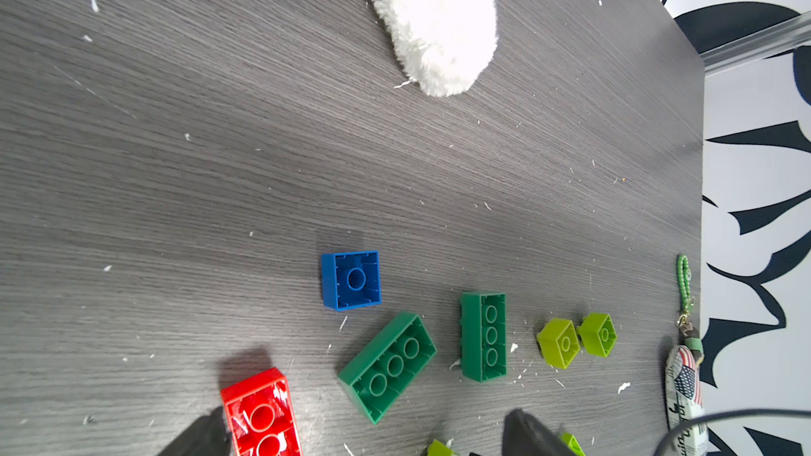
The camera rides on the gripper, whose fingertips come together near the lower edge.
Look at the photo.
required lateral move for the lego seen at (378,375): right
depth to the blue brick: 7.8 inches
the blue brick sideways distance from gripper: 0.2 inches to the left
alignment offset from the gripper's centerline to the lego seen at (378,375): 0.5 inches to the right and 2.9 inches down
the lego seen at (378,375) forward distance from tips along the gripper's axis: 3.6 inches
